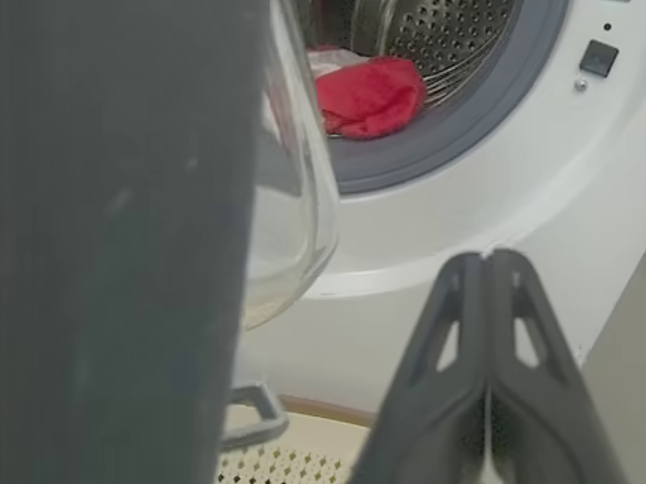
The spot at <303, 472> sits 24.5 in from the camera.
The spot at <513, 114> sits 19.1 in from the camera.
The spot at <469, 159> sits 19.9 in from the camera.
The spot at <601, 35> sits 17.5 in from the camera.
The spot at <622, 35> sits 17.4 in from the camera.
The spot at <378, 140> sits 21.4 in from the camera.
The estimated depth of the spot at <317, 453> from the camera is 24.1 in.
